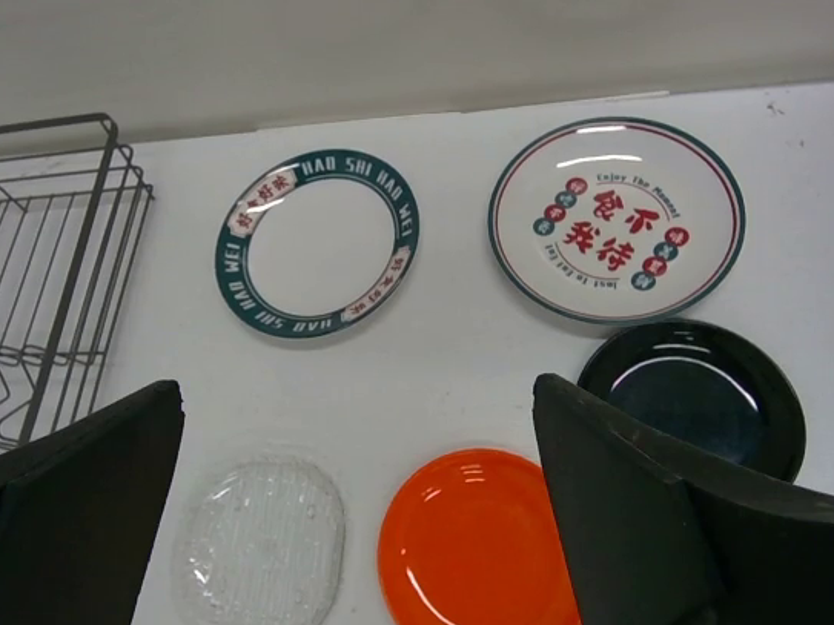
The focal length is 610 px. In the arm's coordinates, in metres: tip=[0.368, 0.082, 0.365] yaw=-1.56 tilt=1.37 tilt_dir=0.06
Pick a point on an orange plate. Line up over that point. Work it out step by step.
Orange plate: pixel (472, 564)
Spot straight below the gripper: (489, 548)
Offset right in the image ≈ -0.014 m
Offset up in the image ≈ -0.010 m
Image right, in the arm's axes = (cos(yaw), sin(yaw)) = (cos(-1.56), sin(-1.56)) = (0.011, -1.000)
Image up, in the arm's axes = (-sin(yaw), cos(yaw)) = (1.000, 0.011)
Move = offset right × image right + offset up × image up = -0.014 × (0.011, -1.000) + (-0.010) × (1.000, 0.011) = (-0.010, 0.014) m
Goal = tip + move = (0.368, 0.082) + (-0.010, 0.014) = (0.358, 0.096) m
Length of the move = √((-0.010)² + 0.014²) = 0.017 m
Already lined up (within 0.02 m)? 0.017 < 0.02, so yes
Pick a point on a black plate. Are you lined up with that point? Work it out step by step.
Black plate: pixel (698, 383)
Spot straight below the gripper: (489, 548)
Offset right in the image ≈ 0.163 m
Offset up in the image ≈ 0.107 m
Image right, in the arm's axes = (cos(yaw), sin(yaw)) = (cos(-1.56), sin(-1.56)) = (0.011, -1.000)
Image up, in the arm's axes = (-sin(yaw), cos(yaw)) = (1.000, 0.011)
Move = offset right × image right + offset up × image up = 0.163 × (0.011, -1.000) + 0.107 × (1.000, 0.011) = (0.109, -0.162) m
Goal = tip + move = (0.368, 0.082) + (0.109, -0.162) = (0.477, -0.080) m
Length of the move = √(0.109² + (-0.162)²) = 0.195 m
Lined up (within 0.02 m)? 0.195 ≥ 0.02, so no
